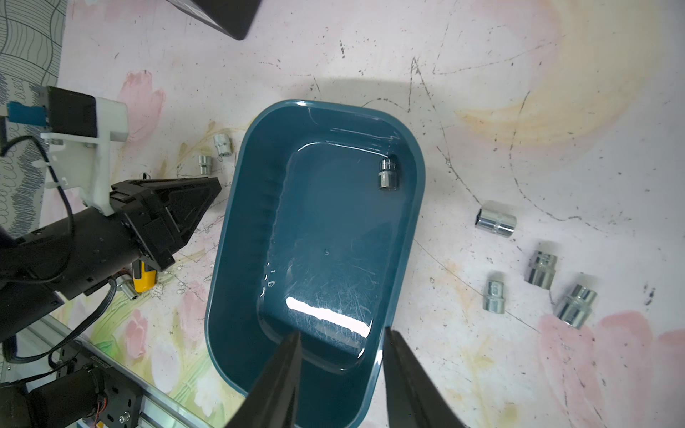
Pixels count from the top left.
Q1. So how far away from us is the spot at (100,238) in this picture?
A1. 200 mm

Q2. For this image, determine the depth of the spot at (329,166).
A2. 260 mm

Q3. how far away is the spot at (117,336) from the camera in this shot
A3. 376 mm

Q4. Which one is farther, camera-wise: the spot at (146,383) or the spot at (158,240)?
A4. The spot at (146,383)

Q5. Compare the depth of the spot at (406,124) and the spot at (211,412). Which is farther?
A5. The spot at (211,412)

